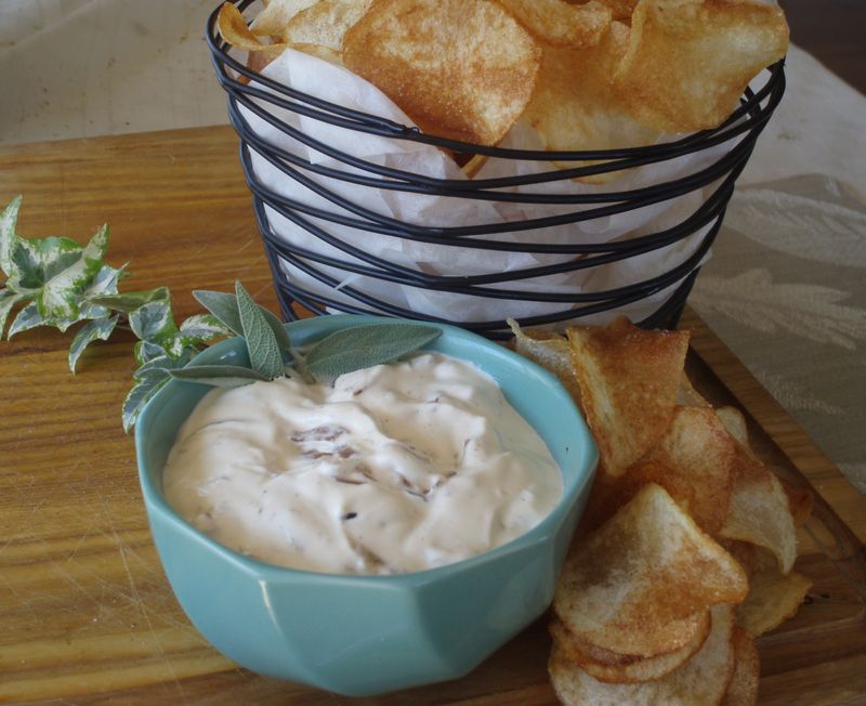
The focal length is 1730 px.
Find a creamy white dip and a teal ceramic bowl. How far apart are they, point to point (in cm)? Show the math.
Creamy white dip: at (364, 468), depth ~ 48.6 cm
Teal ceramic bowl: at (369, 608), depth ~ 45.9 cm
Difference in the image plane ~ 3.5 cm
Depth difference = 48.6 - 45.9 = 2.7 cm
Total distance = sqrt(difference in the image plane**2 + depth difference**2) = sqrt(3.5**2 + 2.7**2) = 4.4 cm
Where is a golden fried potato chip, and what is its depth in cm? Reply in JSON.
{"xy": [644, 579], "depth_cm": 49.9}
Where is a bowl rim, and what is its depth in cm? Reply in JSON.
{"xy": [372, 580], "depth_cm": 45.4}
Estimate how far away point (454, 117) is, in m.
0.54
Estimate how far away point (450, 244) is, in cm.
54.6
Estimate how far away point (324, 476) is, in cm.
47.9
